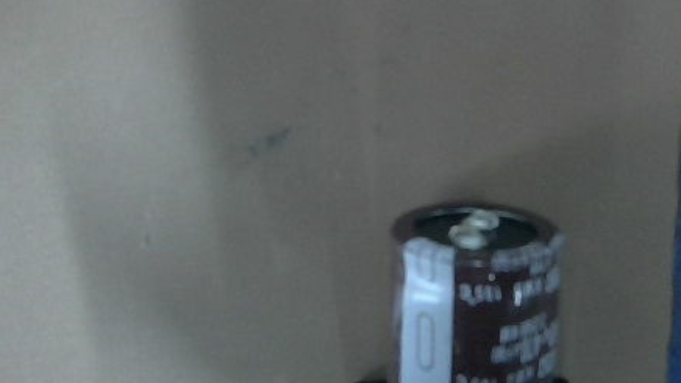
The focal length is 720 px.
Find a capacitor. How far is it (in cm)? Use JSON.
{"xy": [477, 264], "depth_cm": 12.0}
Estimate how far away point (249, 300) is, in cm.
14.5
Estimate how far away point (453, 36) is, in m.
0.133
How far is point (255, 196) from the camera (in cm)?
13.9
